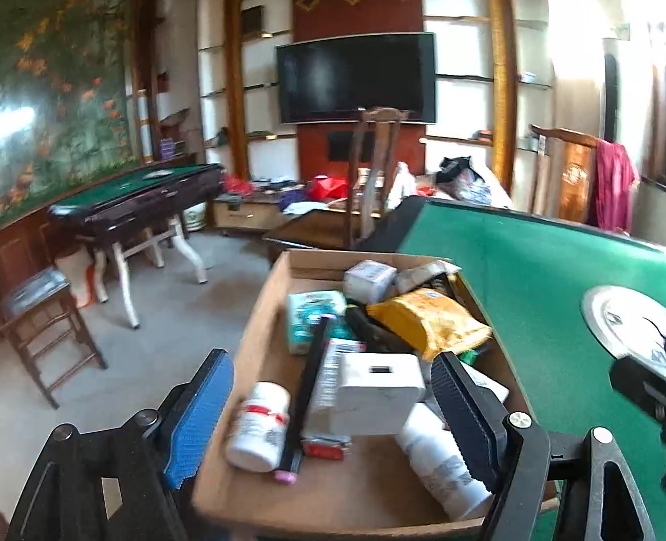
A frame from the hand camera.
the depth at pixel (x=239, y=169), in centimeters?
Approx. 276.2 centimeters
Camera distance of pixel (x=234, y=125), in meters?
Approx. 2.573 meters
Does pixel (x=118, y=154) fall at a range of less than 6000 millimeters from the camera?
Yes
